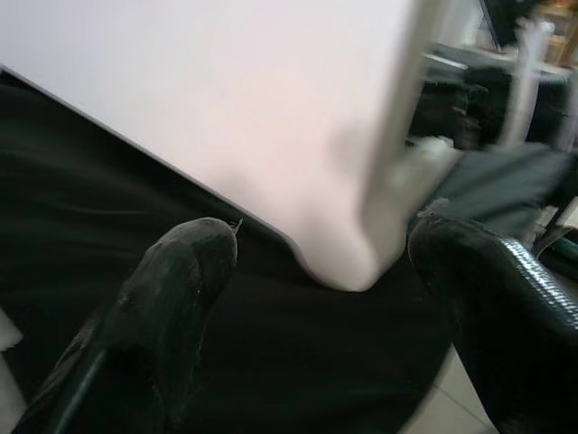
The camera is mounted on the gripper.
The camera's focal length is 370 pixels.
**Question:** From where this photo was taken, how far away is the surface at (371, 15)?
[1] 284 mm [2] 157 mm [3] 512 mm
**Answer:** [2] 157 mm

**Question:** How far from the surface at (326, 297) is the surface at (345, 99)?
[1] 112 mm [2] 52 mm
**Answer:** [1] 112 mm

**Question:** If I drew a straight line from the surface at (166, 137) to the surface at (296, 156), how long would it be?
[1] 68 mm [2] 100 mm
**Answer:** [2] 100 mm

